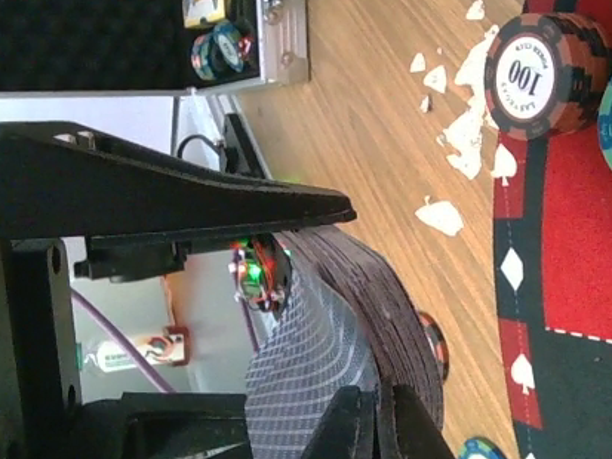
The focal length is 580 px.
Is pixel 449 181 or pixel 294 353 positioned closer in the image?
pixel 294 353

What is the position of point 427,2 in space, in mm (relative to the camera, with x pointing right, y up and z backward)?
(55, 103, -256)

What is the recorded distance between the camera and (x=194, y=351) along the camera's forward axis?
887mm

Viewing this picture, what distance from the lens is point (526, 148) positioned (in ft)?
0.68

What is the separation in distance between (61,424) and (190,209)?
0.258 ft

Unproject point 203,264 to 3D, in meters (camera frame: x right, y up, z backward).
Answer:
(-0.128, -0.044, -0.760)

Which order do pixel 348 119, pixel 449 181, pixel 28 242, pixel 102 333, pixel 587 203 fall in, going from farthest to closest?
pixel 102 333
pixel 348 119
pixel 449 181
pixel 587 203
pixel 28 242

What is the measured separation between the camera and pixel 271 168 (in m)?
0.48

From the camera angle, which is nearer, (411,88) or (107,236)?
(107,236)

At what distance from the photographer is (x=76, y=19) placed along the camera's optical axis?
1.652ft

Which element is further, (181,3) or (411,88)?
(181,3)

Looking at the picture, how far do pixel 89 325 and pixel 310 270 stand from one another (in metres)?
0.81

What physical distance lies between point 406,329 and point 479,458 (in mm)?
189

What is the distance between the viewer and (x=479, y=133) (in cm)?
23.5

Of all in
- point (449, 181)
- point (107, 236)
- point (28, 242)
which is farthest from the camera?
point (449, 181)

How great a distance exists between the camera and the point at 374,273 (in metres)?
0.11

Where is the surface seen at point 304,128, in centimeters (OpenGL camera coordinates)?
(0.0, 7.1, -40.8)

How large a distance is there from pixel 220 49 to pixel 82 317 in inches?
20.16

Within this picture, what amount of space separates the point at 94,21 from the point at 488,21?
39.4 centimetres

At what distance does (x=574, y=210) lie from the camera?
0.19 m

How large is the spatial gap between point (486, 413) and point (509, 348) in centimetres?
4.1

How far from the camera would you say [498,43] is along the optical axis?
186 millimetres

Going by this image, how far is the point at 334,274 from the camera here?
0.354ft
